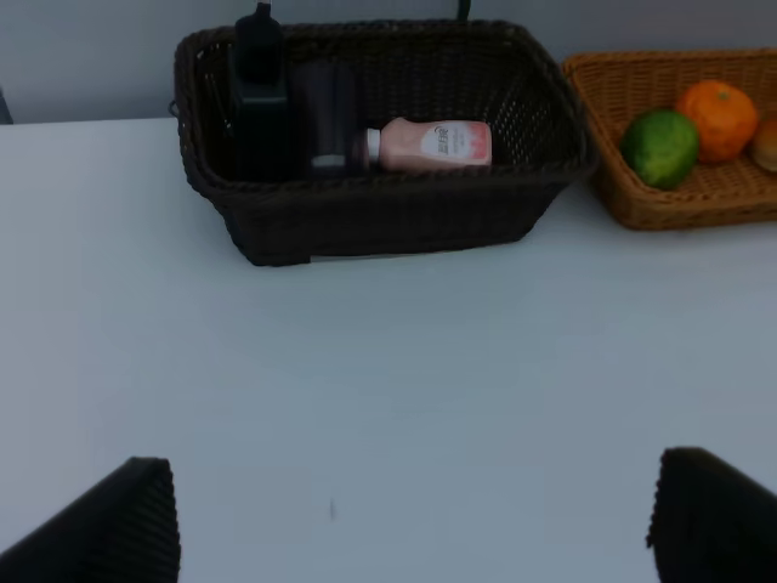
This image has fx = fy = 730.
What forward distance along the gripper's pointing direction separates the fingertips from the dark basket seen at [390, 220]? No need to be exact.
roughly 0.41 m
